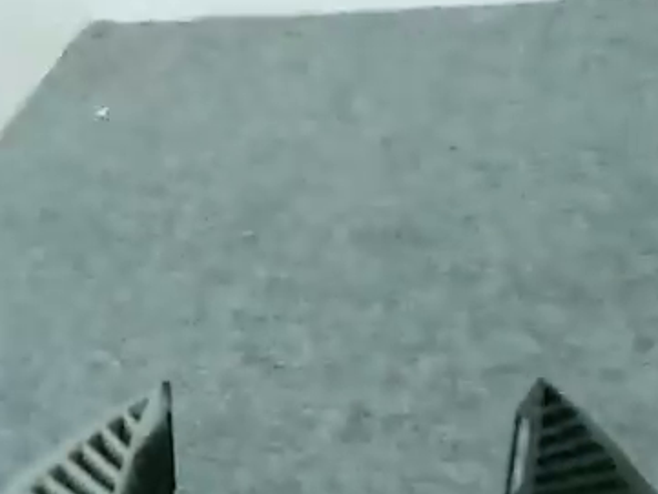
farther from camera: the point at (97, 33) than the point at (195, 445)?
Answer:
Yep
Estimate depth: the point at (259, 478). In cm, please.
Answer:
About 31.5 cm
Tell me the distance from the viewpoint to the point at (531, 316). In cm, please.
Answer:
About 33.8 cm
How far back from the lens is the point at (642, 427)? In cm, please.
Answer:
About 29.7 cm
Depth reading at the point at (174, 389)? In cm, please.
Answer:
About 35.4 cm
